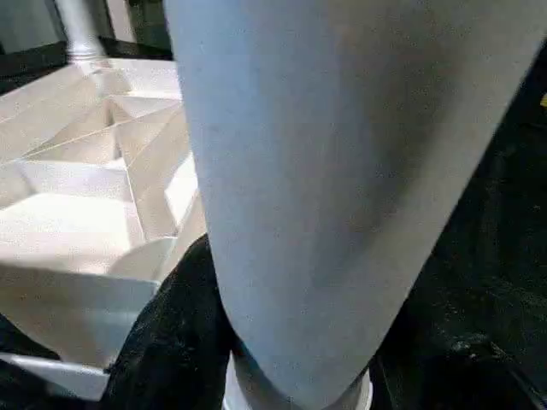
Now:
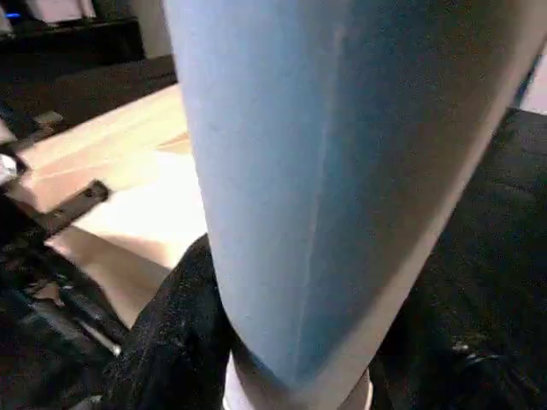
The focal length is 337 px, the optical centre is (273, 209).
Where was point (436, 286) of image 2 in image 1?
on the gripper
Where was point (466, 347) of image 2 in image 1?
on the gripper
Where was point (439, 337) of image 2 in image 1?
on the gripper
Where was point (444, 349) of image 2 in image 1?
on the gripper
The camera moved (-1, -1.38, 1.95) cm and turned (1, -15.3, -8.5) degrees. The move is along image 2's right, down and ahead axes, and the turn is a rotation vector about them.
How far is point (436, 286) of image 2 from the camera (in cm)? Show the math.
Same point in image 1: it moves with the camera, so can't triangulate
Estimated depth ≈ 7.6 cm
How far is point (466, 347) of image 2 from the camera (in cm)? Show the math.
Same point in image 1: it moves with the camera, so can't triangulate
Estimated depth ≈ 6.2 cm
